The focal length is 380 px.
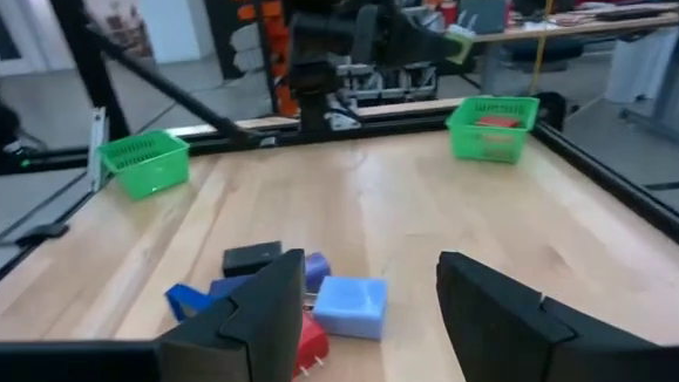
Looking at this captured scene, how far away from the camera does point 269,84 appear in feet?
8.94

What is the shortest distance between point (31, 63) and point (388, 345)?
6228 mm

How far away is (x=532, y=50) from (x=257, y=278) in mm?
2977

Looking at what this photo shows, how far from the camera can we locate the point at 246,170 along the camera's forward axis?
62.2 cm

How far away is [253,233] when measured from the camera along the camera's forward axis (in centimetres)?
45.7

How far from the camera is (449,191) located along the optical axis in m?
0.50

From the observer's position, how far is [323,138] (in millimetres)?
693

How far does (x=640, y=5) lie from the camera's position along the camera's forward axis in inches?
88.46

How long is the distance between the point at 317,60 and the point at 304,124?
0.380 ft

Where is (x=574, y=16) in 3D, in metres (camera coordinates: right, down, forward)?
(1.362, -1.013, 2.232)

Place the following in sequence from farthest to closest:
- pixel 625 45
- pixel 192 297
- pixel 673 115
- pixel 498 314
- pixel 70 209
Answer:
pixel 625 45 → pixel 673 115 → pixel 70 209 → pixel 192 297 → pixel 498 314

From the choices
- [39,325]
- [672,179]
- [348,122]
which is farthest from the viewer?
[672,179]

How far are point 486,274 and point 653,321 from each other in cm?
30.7

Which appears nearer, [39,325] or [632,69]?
[39,325]

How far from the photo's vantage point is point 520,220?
0.43 m

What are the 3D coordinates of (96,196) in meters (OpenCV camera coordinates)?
(-0.386, 0.008, 0.592)

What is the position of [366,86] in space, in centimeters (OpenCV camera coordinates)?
(15.7, -61.6, 224.8)

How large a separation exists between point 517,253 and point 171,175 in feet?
1.62

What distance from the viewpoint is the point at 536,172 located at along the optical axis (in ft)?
1.71

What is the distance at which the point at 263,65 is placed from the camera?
267.3 centimetres

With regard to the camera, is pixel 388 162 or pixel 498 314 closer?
pixel 498 314

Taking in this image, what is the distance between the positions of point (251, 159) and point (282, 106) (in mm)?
2224

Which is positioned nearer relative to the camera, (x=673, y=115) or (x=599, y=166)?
(x=599, y=166)
